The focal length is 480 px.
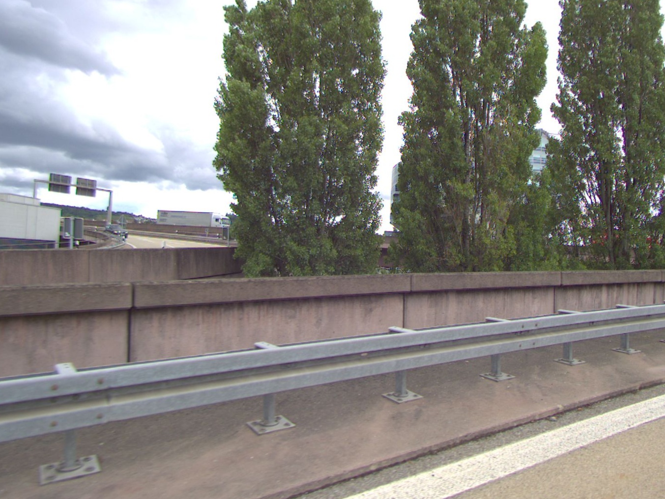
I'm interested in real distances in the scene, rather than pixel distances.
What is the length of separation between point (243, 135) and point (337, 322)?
11.7 metres

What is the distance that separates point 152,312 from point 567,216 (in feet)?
81.8

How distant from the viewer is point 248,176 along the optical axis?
50.8ft

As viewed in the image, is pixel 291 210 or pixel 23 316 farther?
pixel 291 210

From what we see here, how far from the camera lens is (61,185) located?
79990mm

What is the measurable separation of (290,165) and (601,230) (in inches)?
742

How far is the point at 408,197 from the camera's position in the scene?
68.9 ft

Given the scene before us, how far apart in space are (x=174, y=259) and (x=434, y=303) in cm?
1035

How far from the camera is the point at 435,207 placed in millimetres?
20060

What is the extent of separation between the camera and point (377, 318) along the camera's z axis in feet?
18.1

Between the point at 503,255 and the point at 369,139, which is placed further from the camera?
the point at 503,255

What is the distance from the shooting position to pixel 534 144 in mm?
20406

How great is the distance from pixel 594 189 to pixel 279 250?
1639 cm

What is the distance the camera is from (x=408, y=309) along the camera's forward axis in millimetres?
5768

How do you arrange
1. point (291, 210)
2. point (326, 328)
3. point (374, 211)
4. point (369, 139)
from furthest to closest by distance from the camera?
point (374, 211) → point (369, 139) → point (291, 210) → point (326, 328)

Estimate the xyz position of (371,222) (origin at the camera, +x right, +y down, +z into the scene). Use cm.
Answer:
(141, -95, 1752)

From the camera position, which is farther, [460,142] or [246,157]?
[460,142]

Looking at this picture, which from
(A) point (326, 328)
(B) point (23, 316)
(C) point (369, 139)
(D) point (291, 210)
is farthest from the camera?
(C) point (369, 139)

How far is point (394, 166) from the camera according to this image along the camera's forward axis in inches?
904

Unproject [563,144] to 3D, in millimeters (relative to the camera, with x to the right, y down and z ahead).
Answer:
(11789, -5146, 24182)

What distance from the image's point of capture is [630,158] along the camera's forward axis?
73.6ft

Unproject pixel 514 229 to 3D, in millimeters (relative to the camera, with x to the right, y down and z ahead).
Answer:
(7963, -856, 20845)

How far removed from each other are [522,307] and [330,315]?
3287 mm
